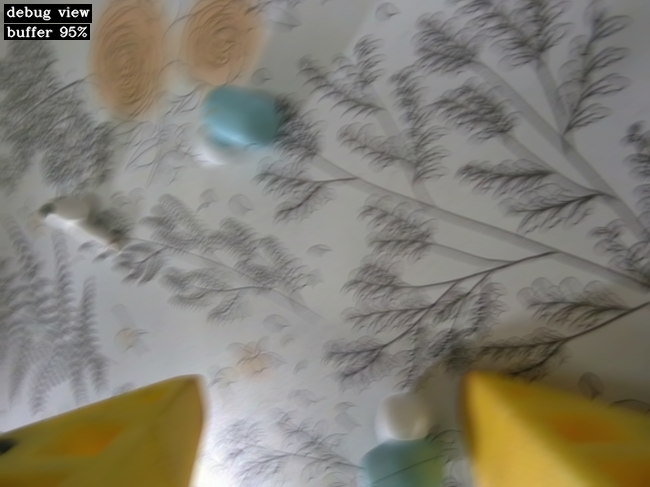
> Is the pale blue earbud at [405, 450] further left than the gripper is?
No
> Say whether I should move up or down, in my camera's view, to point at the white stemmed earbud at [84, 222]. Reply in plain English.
Nudge it up.
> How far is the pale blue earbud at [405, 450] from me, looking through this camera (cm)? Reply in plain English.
Roughly 9.5 centimetres.
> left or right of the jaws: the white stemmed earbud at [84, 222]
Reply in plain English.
Should be left.
